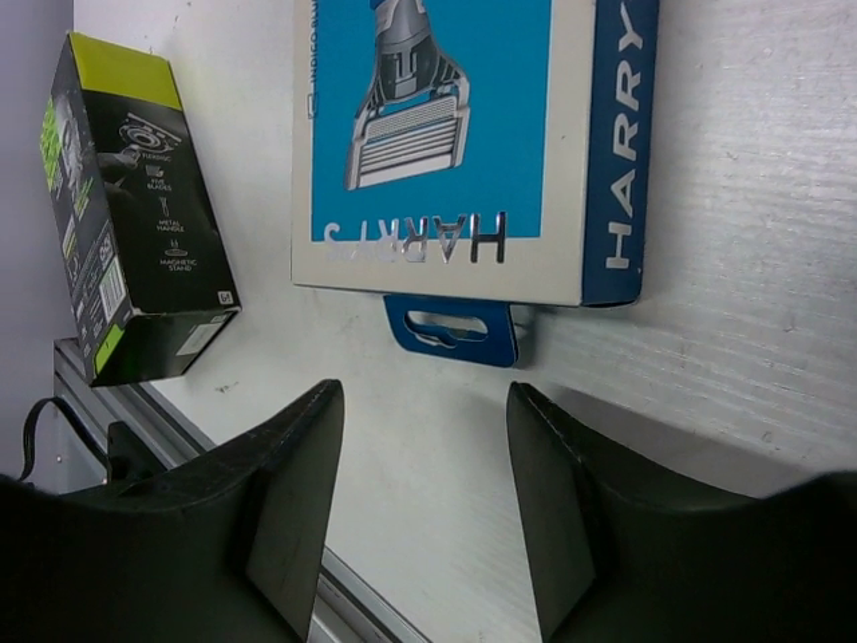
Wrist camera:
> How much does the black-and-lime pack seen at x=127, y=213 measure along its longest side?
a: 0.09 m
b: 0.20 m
b
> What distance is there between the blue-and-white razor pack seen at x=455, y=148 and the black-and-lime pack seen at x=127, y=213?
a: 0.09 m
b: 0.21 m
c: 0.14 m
b
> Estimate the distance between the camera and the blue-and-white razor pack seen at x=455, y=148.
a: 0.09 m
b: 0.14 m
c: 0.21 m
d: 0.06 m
b
